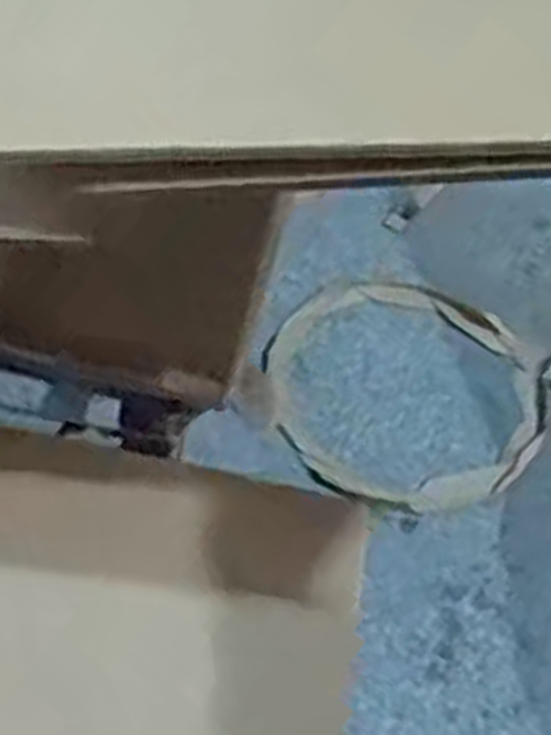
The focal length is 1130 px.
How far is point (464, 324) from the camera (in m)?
1.617
